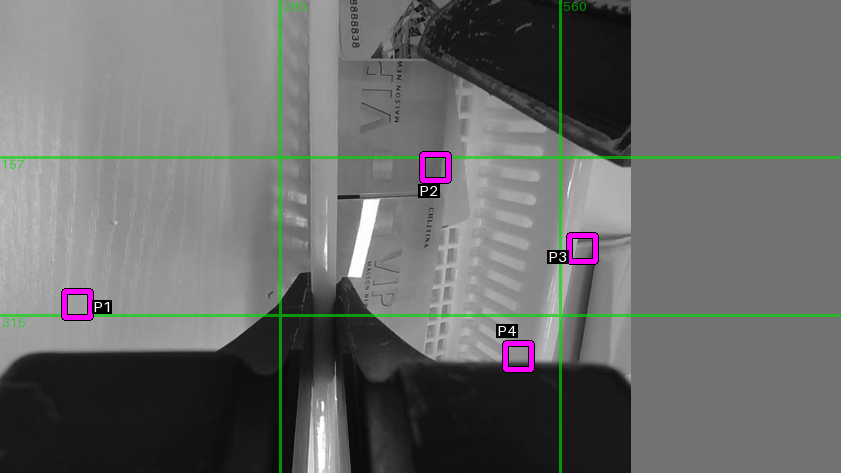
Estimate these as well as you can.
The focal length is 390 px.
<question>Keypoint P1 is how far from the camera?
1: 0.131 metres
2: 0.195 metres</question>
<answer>1</answer>
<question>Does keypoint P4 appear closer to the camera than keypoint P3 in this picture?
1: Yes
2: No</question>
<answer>1</answer>
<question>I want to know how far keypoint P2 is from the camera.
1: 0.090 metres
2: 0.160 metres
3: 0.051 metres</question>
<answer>2</answer>
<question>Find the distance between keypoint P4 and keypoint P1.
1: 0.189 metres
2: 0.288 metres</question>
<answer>1</answer>
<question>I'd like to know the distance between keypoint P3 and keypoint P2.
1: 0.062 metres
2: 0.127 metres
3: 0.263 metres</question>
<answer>2</answer>
